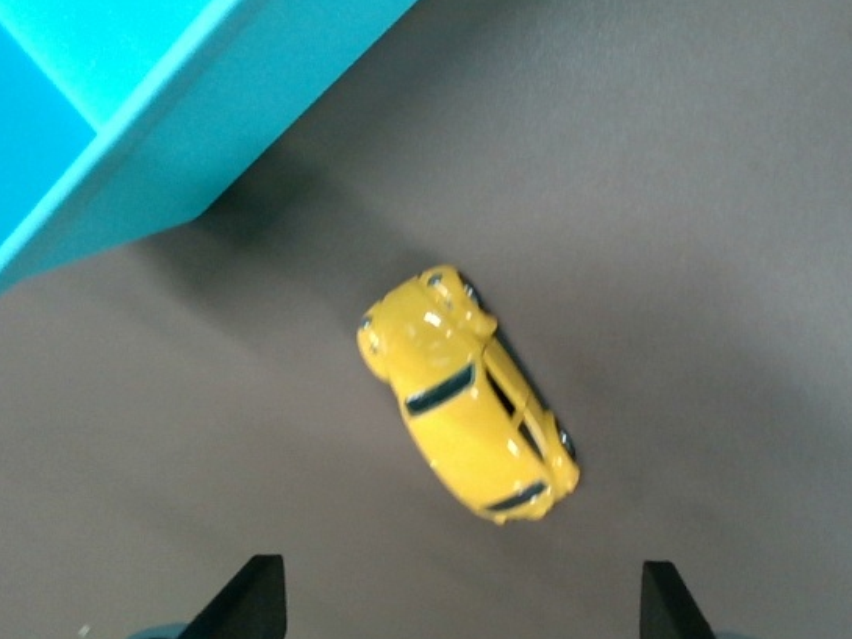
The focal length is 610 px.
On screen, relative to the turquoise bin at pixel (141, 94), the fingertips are lower.
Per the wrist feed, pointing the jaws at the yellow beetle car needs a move up.
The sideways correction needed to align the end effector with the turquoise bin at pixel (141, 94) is 64 mm left.
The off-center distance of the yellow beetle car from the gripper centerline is 3 mm right.
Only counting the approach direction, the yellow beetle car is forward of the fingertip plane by 55 mm.
